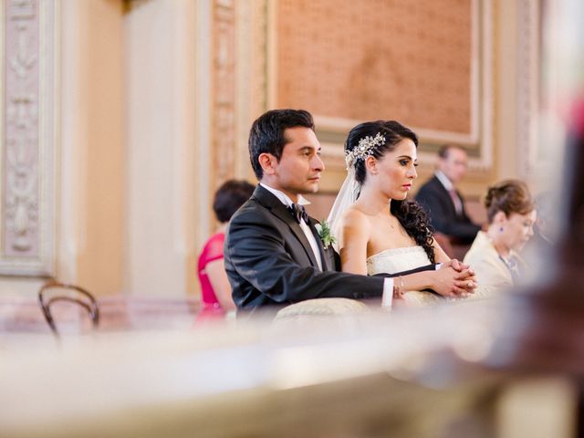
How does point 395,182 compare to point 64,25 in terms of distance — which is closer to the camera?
point 395,182

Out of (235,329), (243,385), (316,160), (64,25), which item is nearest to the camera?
(243,385)

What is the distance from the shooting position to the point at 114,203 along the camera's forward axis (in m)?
7.31

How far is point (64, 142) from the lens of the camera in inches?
272

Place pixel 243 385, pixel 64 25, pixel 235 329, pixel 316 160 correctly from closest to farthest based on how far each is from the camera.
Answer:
1. pixel 243 385
2. pixel 235 329
3. pixel 316 160
4. pixel 64 25

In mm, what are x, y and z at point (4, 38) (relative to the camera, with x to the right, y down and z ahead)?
(-2313, -1448, 7031)

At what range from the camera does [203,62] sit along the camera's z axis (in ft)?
23.2

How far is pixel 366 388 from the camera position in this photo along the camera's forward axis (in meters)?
0.52

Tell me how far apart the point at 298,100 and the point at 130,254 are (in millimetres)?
1964

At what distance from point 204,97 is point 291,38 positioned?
1.05 metres

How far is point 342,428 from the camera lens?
1.79ft

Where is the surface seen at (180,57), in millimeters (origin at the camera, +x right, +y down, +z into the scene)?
(-894, -1296, 7004)

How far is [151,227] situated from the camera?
284 inches

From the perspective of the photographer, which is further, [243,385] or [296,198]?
[296,198]

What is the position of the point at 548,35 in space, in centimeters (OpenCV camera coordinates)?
(17, -12, 59)

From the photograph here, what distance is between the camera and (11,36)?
276 inches

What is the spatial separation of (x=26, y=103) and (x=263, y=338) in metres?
6.82

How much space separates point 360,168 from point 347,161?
6 centimetres

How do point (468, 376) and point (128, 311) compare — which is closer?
point (468, 376)

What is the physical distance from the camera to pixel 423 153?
8852 mm

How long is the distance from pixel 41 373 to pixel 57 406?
2 centimetres

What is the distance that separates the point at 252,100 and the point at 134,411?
6.88m

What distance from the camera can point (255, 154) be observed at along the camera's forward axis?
2.75 m
